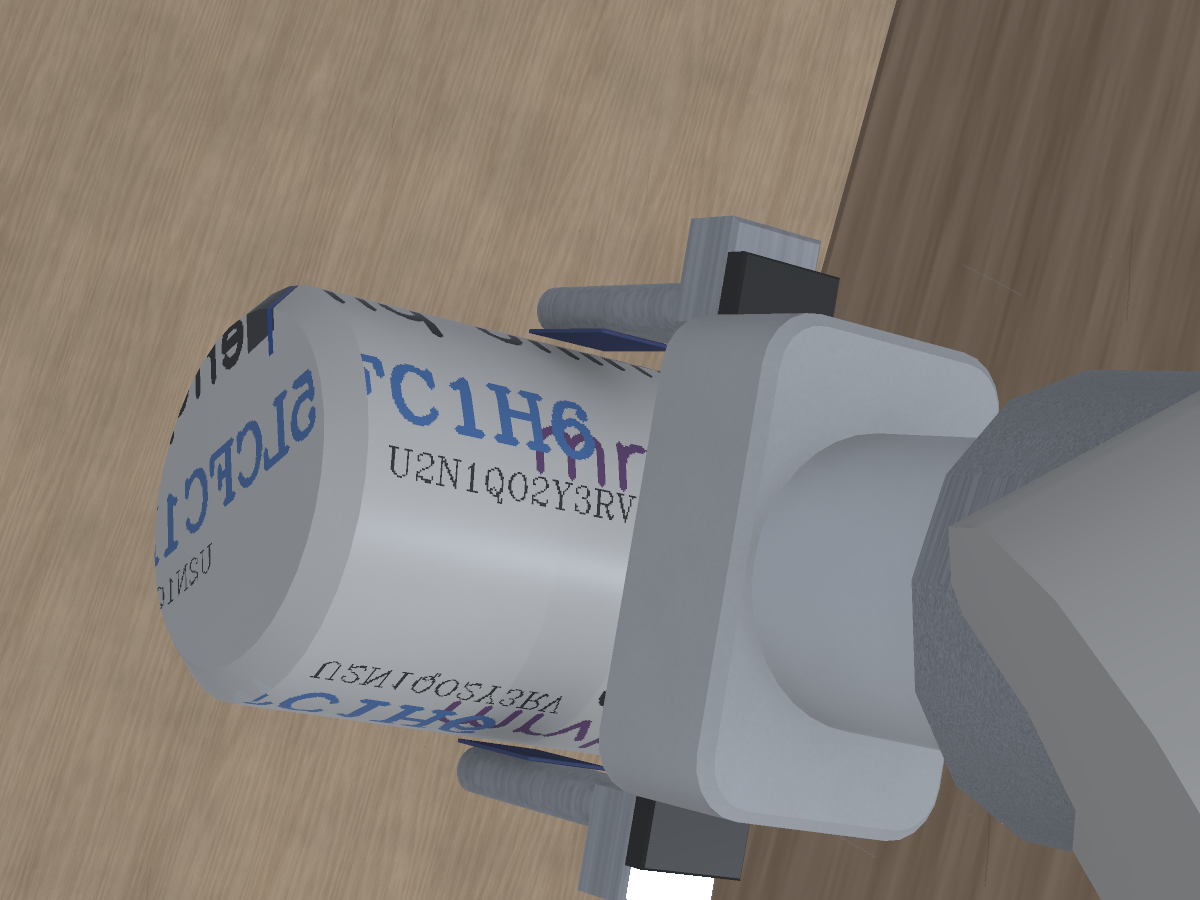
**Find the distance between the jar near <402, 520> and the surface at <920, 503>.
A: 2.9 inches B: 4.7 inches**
B

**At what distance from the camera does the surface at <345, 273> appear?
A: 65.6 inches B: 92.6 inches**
A

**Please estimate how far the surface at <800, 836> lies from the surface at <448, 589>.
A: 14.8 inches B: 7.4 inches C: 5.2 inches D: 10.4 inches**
A

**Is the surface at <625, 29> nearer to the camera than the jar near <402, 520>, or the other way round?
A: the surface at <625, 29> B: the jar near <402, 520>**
B

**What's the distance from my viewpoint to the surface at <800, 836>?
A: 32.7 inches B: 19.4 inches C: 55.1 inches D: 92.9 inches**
A

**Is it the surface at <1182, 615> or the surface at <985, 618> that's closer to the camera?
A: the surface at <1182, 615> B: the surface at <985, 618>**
A

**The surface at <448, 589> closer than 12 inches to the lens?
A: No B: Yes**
A

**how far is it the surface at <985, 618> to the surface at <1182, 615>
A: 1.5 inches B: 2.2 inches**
B

